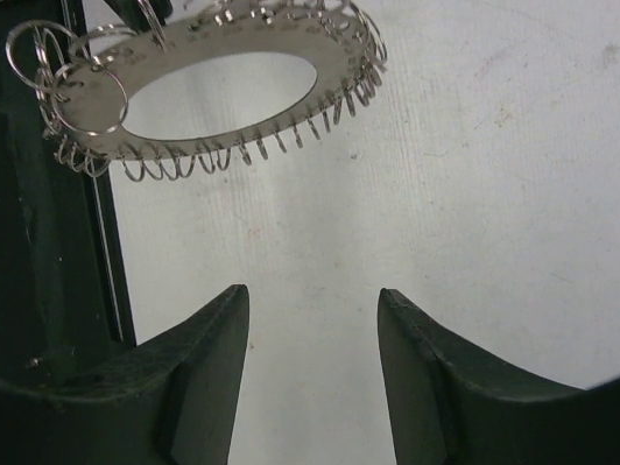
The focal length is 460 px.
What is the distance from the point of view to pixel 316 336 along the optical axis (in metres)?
0.40

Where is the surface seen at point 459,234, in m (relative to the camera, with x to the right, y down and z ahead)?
(0.127, 0.002, 0.386)

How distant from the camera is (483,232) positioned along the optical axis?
0.38 m

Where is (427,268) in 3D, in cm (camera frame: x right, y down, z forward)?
(10.0, 3.1, 39.1)

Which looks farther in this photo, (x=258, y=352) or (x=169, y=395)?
(x=258, y=352)

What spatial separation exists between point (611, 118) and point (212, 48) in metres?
0.36

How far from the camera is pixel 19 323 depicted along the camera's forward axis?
43.7 centimetres

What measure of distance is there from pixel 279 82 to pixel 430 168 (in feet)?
0.49

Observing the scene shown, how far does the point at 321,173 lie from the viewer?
39.9 cm

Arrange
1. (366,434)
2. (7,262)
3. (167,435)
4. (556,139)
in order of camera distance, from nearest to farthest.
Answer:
(167,435), (556,139), (366,434), (7,262)

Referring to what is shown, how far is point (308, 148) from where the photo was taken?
400 millimetres

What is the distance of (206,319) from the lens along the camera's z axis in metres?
0.11

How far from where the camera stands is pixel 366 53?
180 mm

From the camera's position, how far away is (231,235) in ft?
1.35

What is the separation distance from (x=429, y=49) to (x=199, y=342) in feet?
1.19

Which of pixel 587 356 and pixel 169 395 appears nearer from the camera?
pixel 169 395

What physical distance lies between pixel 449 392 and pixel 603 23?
0.41m

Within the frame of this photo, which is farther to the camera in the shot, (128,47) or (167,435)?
(128,47)

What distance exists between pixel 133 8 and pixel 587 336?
40.4cm

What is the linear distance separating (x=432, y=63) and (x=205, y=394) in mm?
362

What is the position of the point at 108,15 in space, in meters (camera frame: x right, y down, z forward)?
(-0.181, -0.196, 0.419)

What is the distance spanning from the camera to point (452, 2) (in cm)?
38.1

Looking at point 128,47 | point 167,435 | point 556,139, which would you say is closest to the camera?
point 167,435
